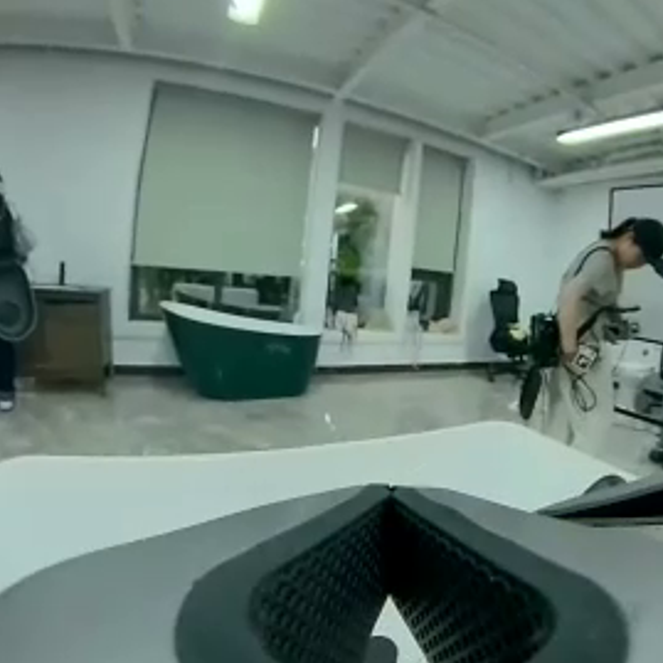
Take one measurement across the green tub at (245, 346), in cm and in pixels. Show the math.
Real size ~ 107.4 cm
Edges: (173, 346), (314, 364)
Apparent size = sqrt((314 - 173)**2 + (364 - 346)**2) = 142 px
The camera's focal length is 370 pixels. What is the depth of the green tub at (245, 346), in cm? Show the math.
Depth = focal length * real size / apparent size = 370 * 107.4 / 142 = 279.8 cm
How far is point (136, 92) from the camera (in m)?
2.59
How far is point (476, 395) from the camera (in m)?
3.58
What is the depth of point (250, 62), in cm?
277.4
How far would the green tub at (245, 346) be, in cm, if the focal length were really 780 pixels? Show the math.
Depth = focal length * real size / apparent size = 780 * 107.4 / 142 = 589.9 cm
